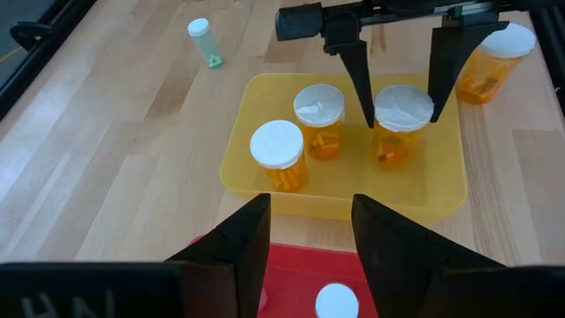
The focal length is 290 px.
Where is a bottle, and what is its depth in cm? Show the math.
Position in the image: (199, 26)
Opposite edges: (195, 19), (214, 68)
Span in the image = sqrt((214 - 195)^2 + (68 - 19)^2) = 53 px
Physical span: about 6.5 cm
Distance = focal length * physical span / span in the image = 290 * 6.5 / 53 = 35.6 cm
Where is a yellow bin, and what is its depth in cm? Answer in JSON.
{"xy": [422, 190], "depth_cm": 26.8}
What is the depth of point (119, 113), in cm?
39.1
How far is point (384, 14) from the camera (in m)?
0.20
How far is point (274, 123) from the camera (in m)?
0.25
